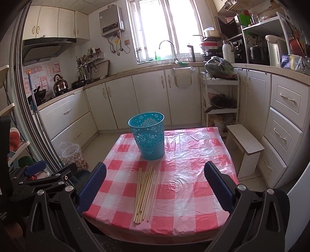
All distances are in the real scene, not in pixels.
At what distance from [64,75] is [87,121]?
39.33 inches

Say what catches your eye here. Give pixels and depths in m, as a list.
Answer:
- small wooden stool [245, 143]: 0.642 m
- turquoise perforated bucket [148, 136]: 0.398 m
- white trolley [221, 111]: 0.992 m
- red-and-white checked tablecloth [186, 186]: 0.326 m

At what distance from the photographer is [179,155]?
460mm

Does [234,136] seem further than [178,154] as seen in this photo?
Yes

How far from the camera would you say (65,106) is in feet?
3.545

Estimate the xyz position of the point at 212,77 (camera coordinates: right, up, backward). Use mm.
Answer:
(509, 459, -899)

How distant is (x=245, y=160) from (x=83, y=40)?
2.652m

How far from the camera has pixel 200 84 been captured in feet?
3.704

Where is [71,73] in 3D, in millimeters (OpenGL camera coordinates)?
(-1505, 1013, -1587)

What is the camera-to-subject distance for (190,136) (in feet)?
1.817

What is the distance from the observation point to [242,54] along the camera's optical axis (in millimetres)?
805

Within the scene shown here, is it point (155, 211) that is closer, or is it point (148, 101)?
point (155, 211)

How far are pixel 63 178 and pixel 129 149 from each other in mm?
441

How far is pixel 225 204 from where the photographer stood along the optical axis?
0.064 metres

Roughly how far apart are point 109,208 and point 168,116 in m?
1.223

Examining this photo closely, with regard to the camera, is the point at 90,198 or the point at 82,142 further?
the point at 82,142

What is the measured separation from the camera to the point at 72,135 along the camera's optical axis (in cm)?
118.6

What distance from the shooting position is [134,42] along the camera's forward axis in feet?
4.777
